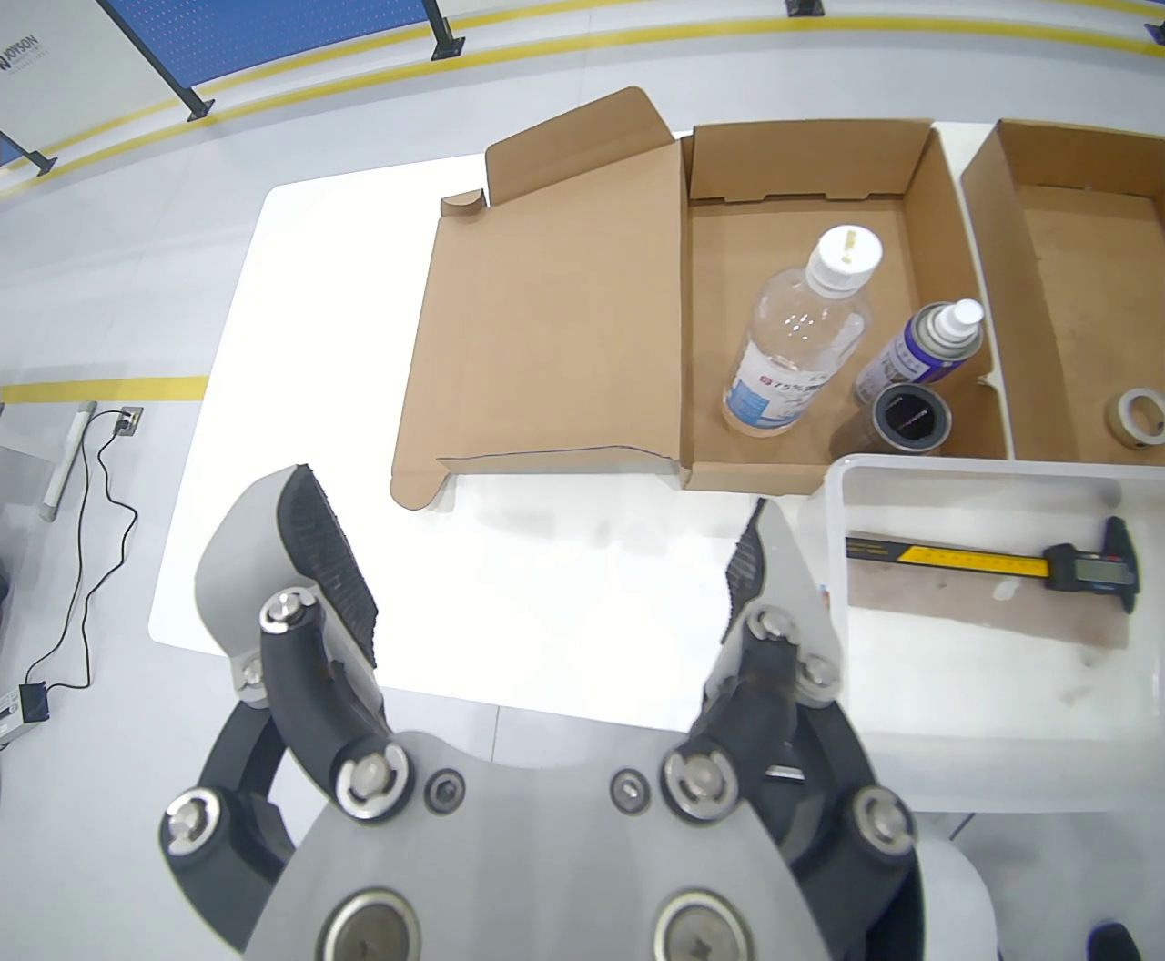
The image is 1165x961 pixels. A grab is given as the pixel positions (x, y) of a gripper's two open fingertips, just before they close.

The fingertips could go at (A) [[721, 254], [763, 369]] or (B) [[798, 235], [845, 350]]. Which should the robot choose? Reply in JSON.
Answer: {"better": "B", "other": "misses"}

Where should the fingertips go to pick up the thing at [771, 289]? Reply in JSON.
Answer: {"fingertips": [[752, 280], [899, 313]]}

